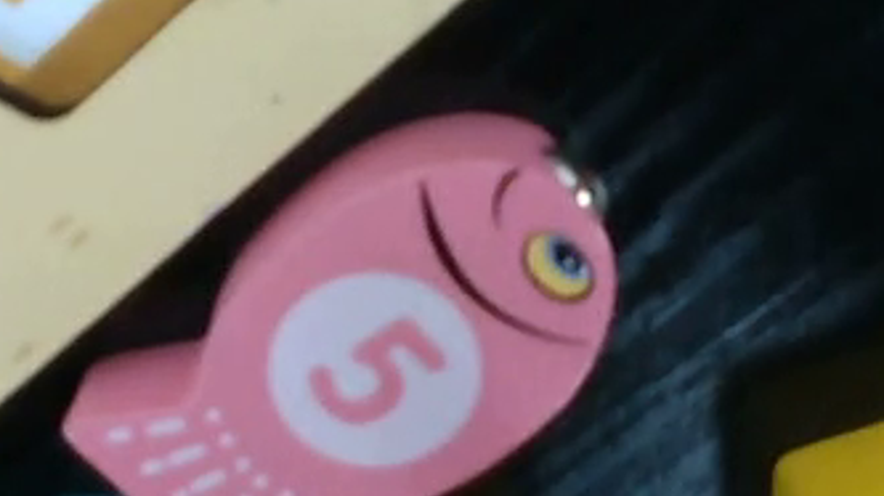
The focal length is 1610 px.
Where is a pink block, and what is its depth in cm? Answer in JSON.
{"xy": [412, 319], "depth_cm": 11.2}
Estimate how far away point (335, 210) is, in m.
0.110
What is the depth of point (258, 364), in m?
0.114
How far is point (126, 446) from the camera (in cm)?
11.8
